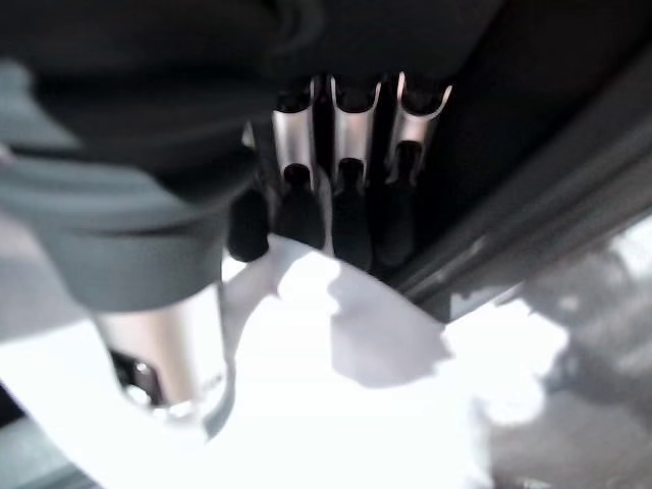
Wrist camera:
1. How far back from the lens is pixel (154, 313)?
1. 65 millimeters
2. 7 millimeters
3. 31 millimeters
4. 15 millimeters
1.
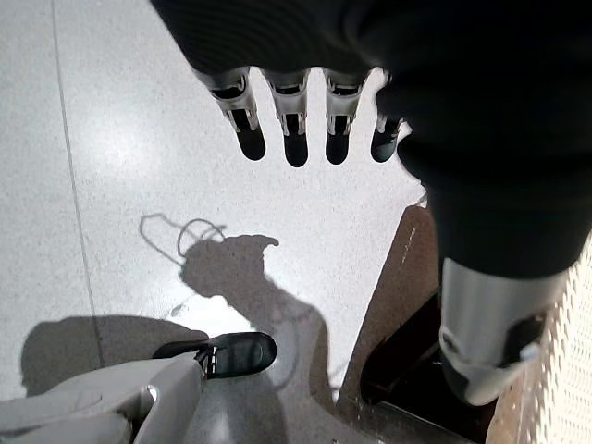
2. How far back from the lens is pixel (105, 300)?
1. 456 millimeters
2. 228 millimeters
1.
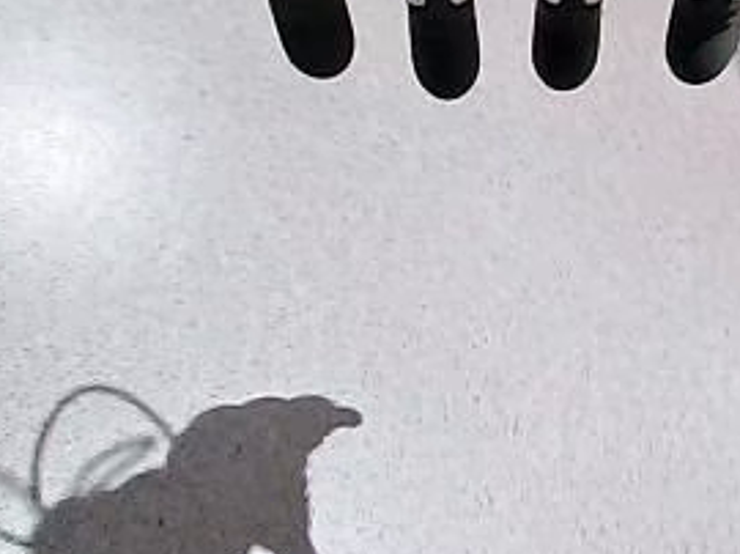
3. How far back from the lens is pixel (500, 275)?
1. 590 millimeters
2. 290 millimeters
1.
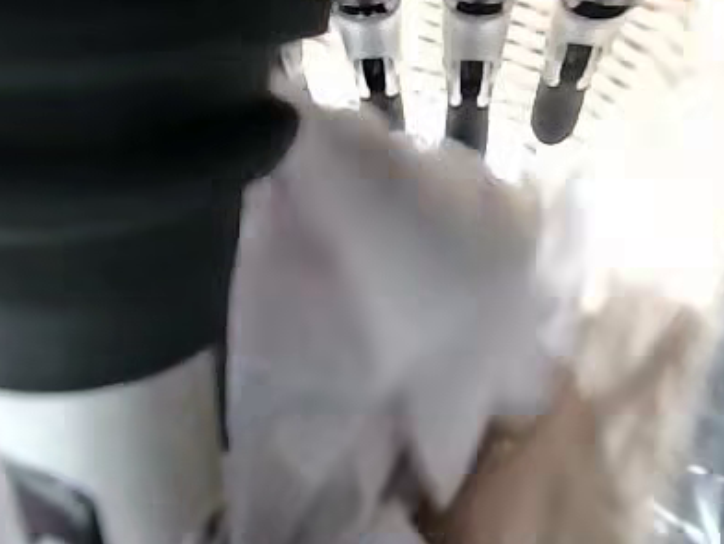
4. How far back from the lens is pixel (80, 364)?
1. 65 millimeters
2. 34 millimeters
1.
